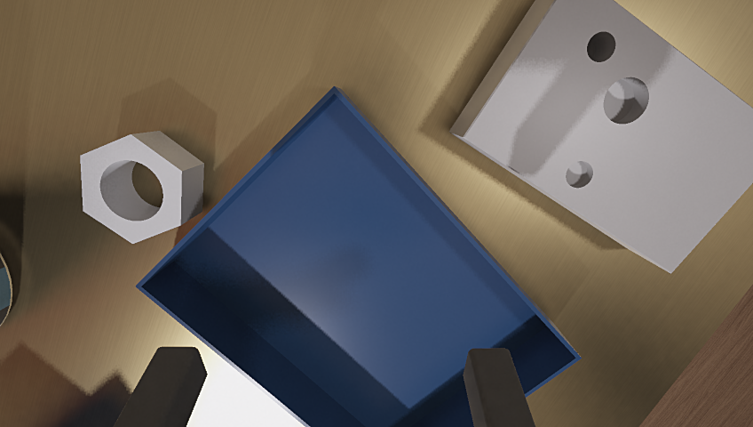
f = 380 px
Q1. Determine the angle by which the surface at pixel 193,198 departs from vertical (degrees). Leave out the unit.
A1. 0

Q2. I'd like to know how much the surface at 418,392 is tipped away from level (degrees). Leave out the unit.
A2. 0

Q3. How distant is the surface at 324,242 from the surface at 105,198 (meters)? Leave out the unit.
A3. 0.089

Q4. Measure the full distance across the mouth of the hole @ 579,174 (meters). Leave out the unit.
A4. 0.010

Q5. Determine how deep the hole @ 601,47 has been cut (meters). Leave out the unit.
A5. 0.013

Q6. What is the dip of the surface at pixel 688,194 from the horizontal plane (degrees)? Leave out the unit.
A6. 0

